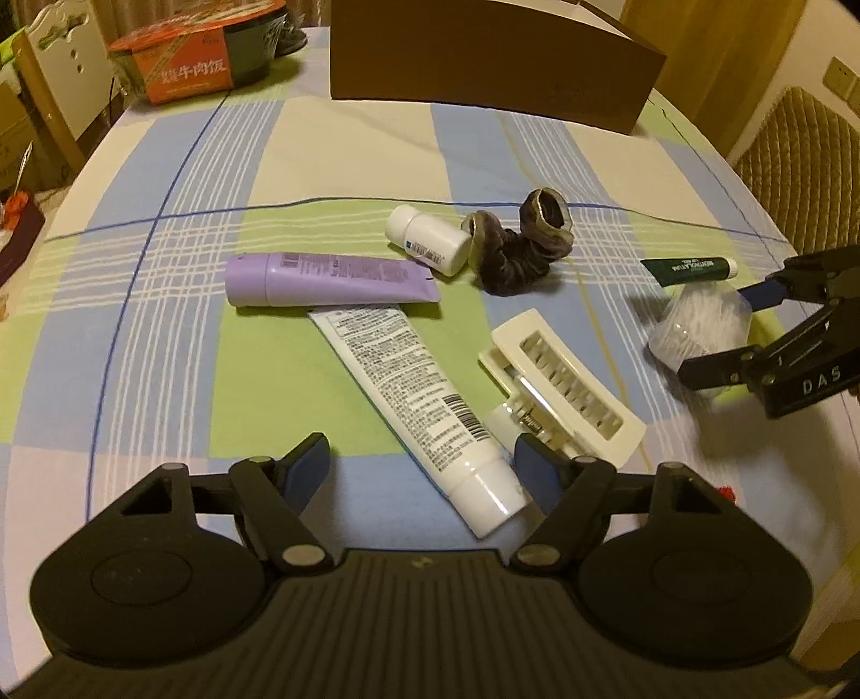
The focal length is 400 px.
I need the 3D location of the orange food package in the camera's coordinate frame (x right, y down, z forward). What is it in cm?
(-24.6, -28.0, 28.5)
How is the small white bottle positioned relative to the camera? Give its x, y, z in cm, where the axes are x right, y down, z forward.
(0.3, -5.8, 21.8)
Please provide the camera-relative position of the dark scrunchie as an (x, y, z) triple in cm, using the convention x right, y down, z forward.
(5.6, -5.7, 21.5)
